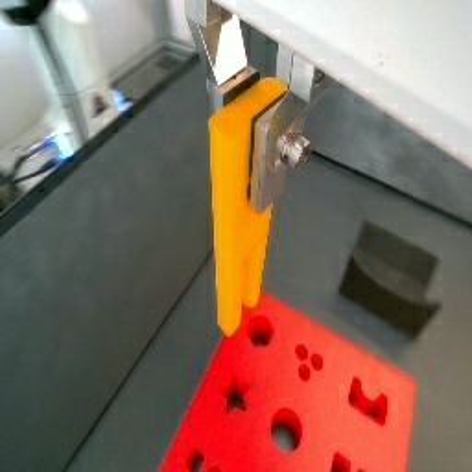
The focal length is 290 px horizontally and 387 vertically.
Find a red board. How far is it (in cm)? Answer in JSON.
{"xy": [286, 391], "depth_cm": 34.6}
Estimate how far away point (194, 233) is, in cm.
49.2
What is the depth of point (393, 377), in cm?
34.8
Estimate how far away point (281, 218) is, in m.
0.549
